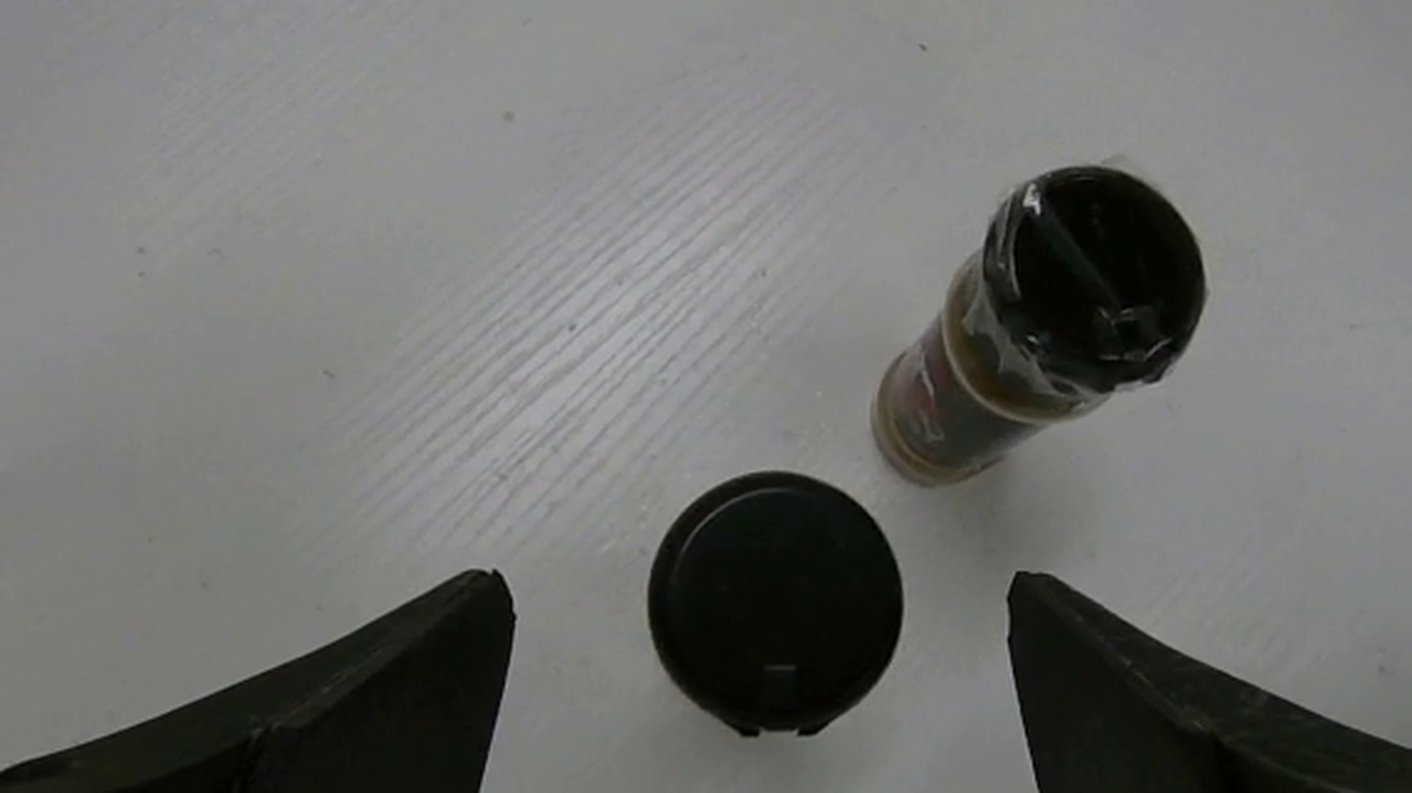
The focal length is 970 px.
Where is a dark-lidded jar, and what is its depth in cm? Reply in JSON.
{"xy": [777, 602], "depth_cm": 14.9}
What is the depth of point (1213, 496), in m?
0.274
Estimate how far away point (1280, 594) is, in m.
0.271
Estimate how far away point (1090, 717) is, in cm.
11.1
